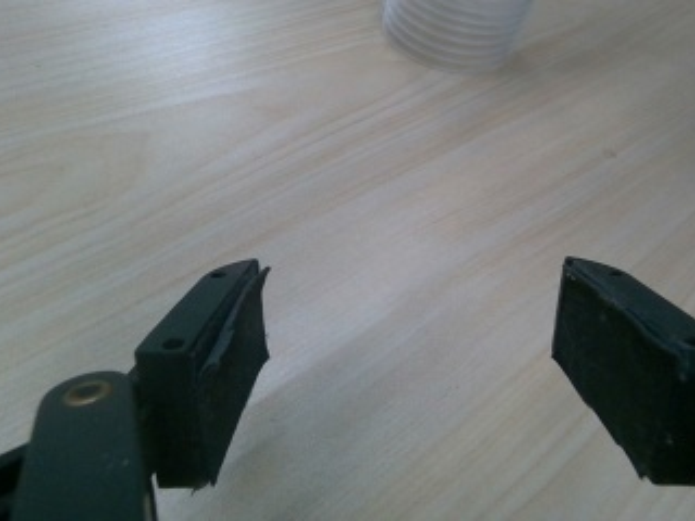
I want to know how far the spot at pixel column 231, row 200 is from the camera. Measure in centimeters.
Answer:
16.5
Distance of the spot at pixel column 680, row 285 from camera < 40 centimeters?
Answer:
Yes.
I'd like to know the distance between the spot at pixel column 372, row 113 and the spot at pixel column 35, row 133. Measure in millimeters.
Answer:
126
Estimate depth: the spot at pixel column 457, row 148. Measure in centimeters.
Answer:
19.6
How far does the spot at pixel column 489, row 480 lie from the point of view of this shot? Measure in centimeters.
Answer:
12.7
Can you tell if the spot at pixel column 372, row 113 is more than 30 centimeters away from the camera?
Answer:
No.
